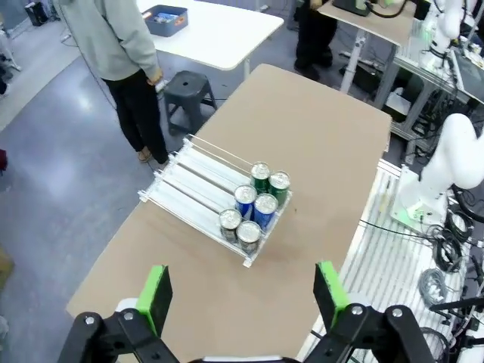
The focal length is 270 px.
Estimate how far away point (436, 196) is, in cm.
76.9
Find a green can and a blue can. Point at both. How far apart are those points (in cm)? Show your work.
Green can: pixel (280, 181), depth: about 65.1 cm
Blue can: pixel (266, 204), depth: about 62.2 cm
Offset in the image plane: about 6.3 cm
Depth offset = 65.1 - 62.2 = 2.9 cm
Straight-line distance = sqrt(offset in the image plane^2 + depth offset^2) = sqrt(6.3^2 + 2.9^2) = 6.9 cm
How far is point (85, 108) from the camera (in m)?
2.26
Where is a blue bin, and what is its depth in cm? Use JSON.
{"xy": [165, 28], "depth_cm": 121.6}
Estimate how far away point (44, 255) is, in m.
1.55
